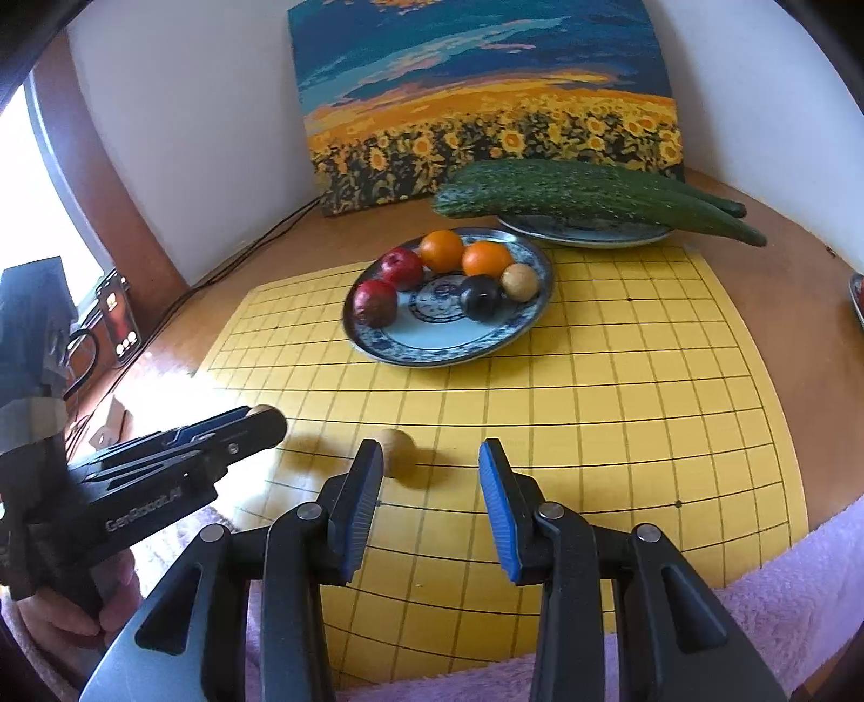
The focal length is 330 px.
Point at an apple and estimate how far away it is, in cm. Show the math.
Position in the image: (400, 264)
Endpoints: (379, 269), (423, 269)
Size in pixels = 423 - 379 = 44 px
Actual size ≈ 3.2 cm
Depth = focal length * actual size / size in pixels = 330 * 3.2 / 44 = 24.0 cm
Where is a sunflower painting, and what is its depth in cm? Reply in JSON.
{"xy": [412, 91], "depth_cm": 31.2}
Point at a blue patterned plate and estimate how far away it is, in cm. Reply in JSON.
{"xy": [430, 332], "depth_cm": 21.2}
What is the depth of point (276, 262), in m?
0.389
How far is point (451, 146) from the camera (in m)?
0.342
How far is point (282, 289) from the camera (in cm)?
32.0
